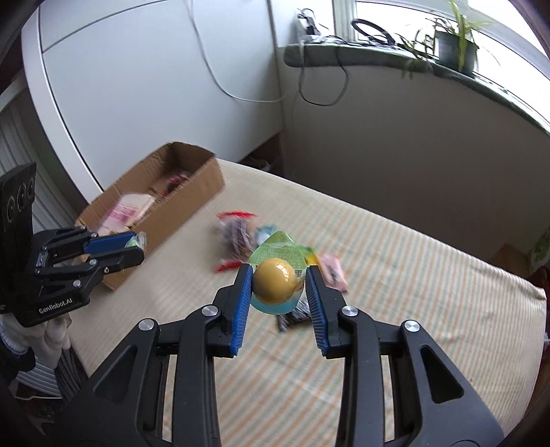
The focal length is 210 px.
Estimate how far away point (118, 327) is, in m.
0.189
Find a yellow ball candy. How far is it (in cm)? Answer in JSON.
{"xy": [274, 280], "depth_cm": 11.0}
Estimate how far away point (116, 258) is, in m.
0.135
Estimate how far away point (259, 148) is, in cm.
78.3
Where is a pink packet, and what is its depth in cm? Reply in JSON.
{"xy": [329, 263], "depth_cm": 22.9}
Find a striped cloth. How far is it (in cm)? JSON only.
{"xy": [277, 391], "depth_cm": 14.5}
